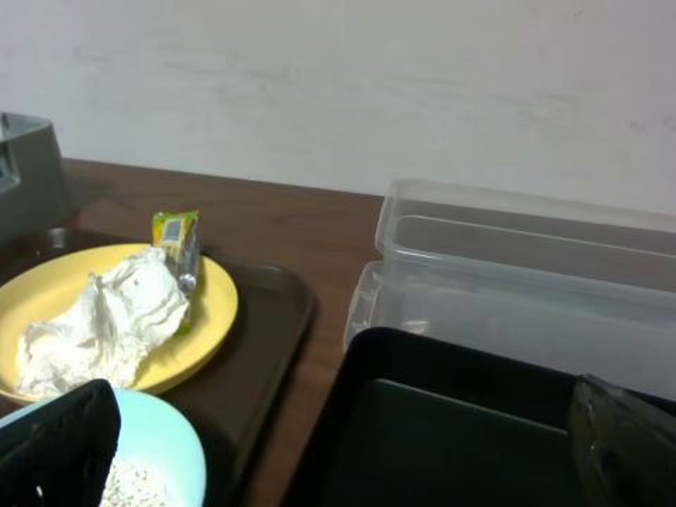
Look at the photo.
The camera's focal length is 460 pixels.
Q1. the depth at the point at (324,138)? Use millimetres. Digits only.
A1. 584

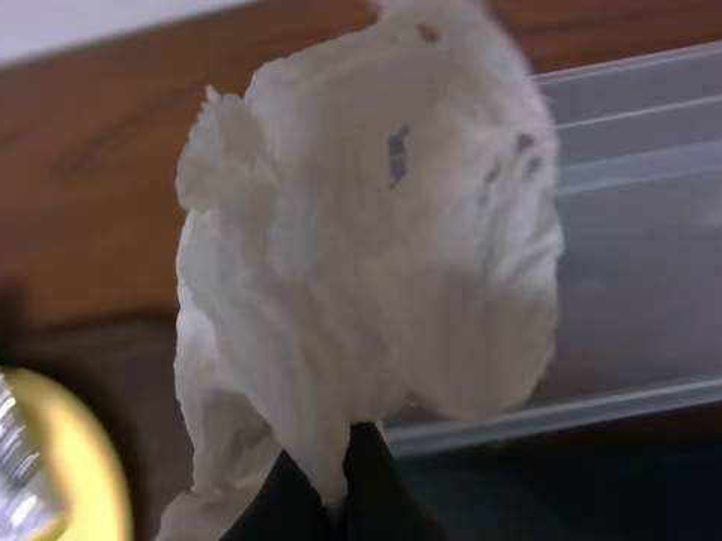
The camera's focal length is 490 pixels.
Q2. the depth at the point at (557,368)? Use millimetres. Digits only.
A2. 265

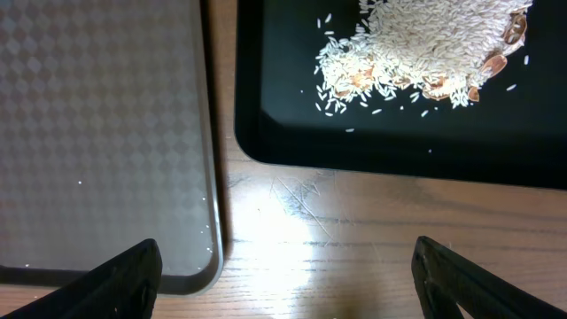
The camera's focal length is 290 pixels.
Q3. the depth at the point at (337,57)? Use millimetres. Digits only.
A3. 219

